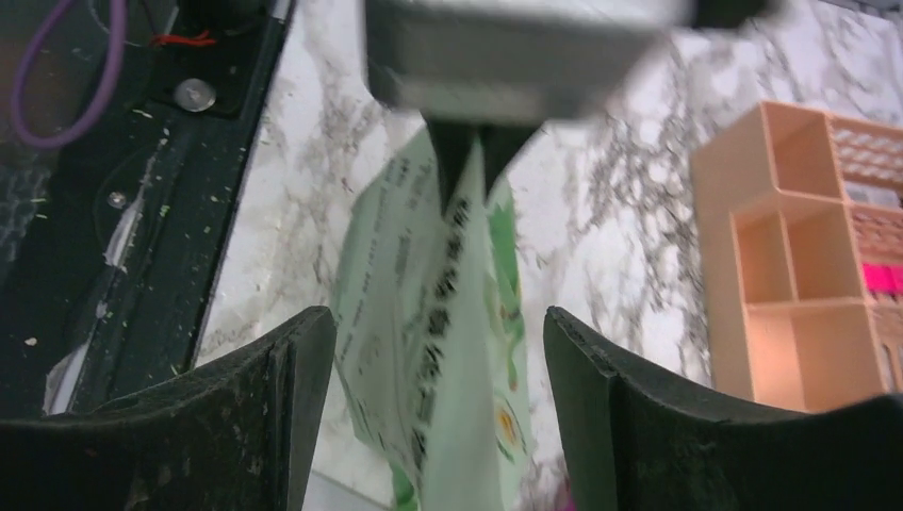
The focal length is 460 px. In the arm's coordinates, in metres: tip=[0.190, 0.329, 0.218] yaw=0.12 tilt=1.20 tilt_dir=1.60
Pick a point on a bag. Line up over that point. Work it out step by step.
Bag: at (456, 404)
Where the gripper would land: (435, 319)
Error right in the image ≈ 0.006 m
Error up in the image ≈ -0.027 m
Image right, in the arm's axes = (cos(yaw), sin(yaw)) = (cos(0.12), sin(0.12)) = (0.993, 0.120)
Image up, in the arm's axes = (-sin(yaw), cos(yaw)) = (-0.120, 0.993)
Move = error right × image right + error up × image up = 0.006 × (0.993, 0.120) + (-0.027) × (-0.120, 0.993) = (0.009, -0.026) m
Goal = tip + move = (0.190, 0.329) + (0.009, -0.026) = (0.199, 0.303) m
Length of the move = √(0.009² + (-0.026)²) = 0.028 m
Already lined up (within 0.02 m)? 0.028 ≥ 0.02, so no
